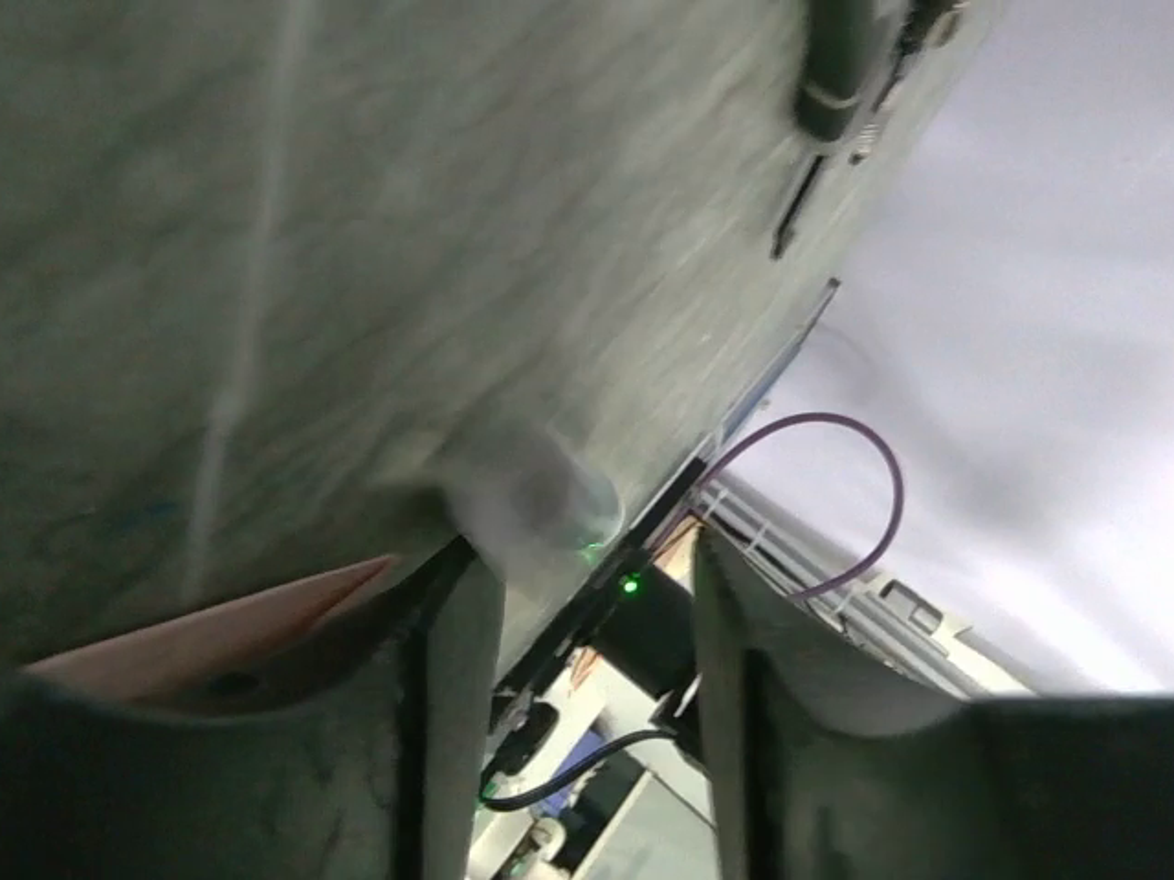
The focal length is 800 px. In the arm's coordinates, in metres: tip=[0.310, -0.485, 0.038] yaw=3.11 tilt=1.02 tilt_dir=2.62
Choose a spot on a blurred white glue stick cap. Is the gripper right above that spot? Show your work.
Blurred white glue stick cap: pixel (545, 495)
Where the gripper would land: (515, 478)
Gap right in the image ≈ 0.000 m
Gap up in the image ≈ 0.015 m (as if seen from straight overhead; perspective puts the point's pixel below the landing spot)
Image right, in the arm's axes = (cos(yaw), sin(yaw)) = (cos(3.11), sin(3.11)) = (-1.000, 0.032)
Image up, in the arm's axes = (-sin(yaw), cos(yaw)) = (-0.032, -1.000)
Move = gap right * image right + gap up * image up = 0.000 * (-1.000, 0.032) + 0.015 * (-0.032, -1.000) = (0.000, -0.015) m
Target = tip + move = (0.310, -0.485) + (0.000, -0.015) = (0.310, -0.500) m
Distance to move = sqrt(0.000^2 + (-0.015)^2) = 0.015 m
Lined up (within 0.02 m)? 0.015 < 0.02, so yes
